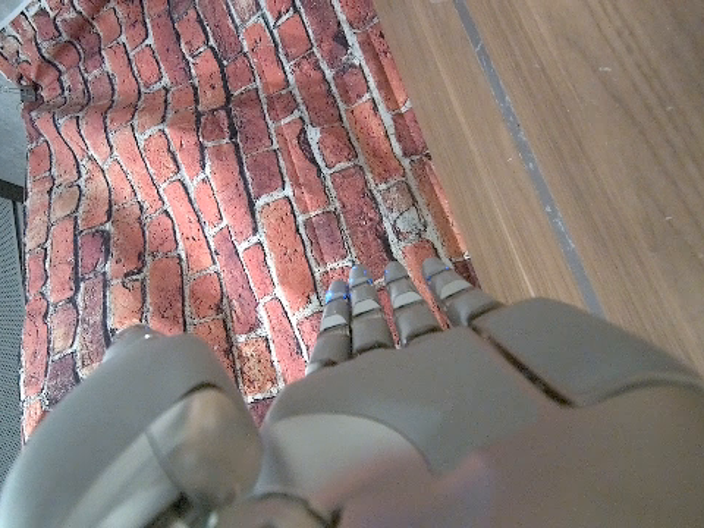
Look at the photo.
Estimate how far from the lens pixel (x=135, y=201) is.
Roughly 67.7 cm from the viewpoint.
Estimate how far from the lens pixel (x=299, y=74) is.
Roughly 69.1 cm from the viewpoint.
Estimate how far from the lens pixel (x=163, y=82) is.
Roughly 75.3 cm from the viewpoint.
